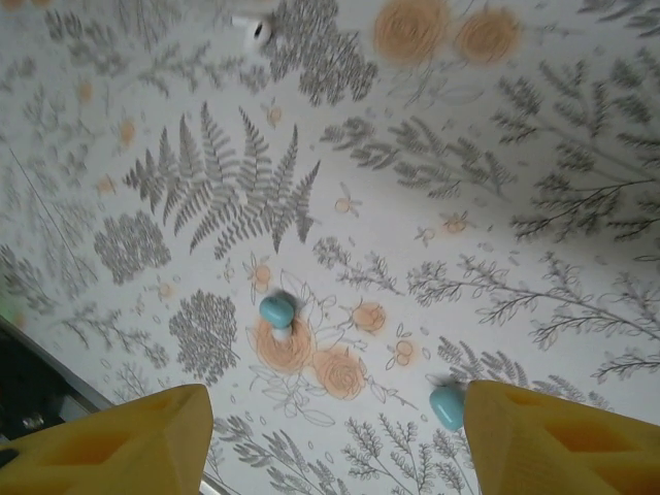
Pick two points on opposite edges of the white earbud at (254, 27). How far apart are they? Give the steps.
Real span ≈ 1.6 cm
Opposite edges: (245, 33), (268, 21)
Span in pixels = √((268 − 245)² + (33 − 21)²) = 26 px
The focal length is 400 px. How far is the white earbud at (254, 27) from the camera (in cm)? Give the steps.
Depth = focal length × real span / span in pixels = 400 × 1.6 / 26 = 24.6 cm
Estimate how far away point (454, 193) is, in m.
0.212
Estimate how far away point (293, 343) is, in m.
0.247
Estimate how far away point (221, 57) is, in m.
0.267
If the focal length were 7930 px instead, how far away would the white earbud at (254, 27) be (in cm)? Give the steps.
Depth = focal length × real span / span in pixels = 7930 × 1.6 / 26 = 488.0 cm
